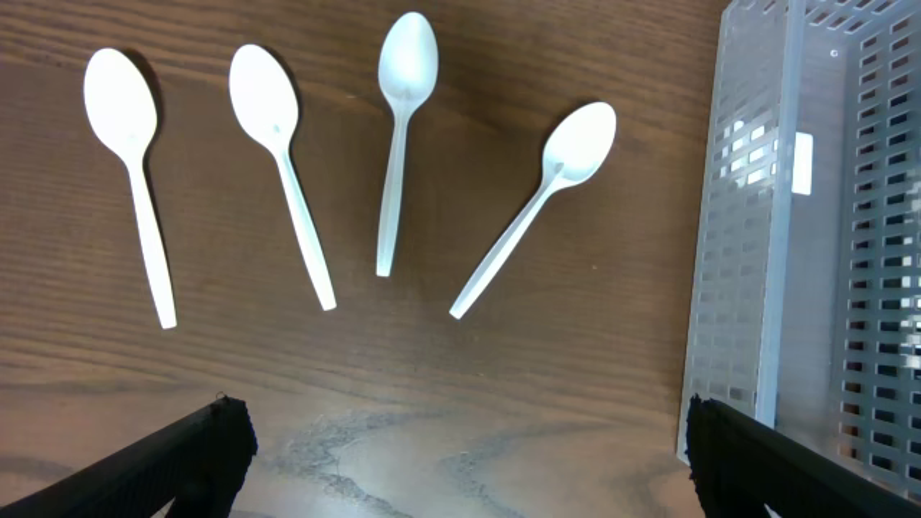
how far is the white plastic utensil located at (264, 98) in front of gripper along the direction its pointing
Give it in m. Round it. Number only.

0.23

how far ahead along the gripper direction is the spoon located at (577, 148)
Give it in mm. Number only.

237

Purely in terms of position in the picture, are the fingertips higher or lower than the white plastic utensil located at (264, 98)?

lower

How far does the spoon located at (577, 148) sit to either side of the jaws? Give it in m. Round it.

0.07 to the right

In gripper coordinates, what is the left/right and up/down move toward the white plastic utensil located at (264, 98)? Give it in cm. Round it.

12 to the left and 4 up

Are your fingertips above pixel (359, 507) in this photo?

yes

